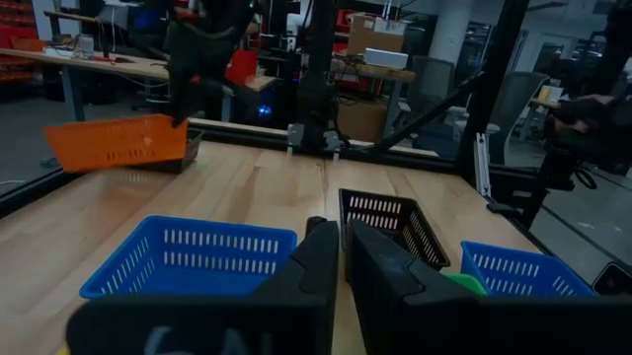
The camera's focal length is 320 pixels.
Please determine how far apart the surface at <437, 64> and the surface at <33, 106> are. I get 4.43 m.
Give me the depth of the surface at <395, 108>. Looks like 2.54 m.
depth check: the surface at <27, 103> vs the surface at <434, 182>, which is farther The surface at <27, 103> is the farther one.
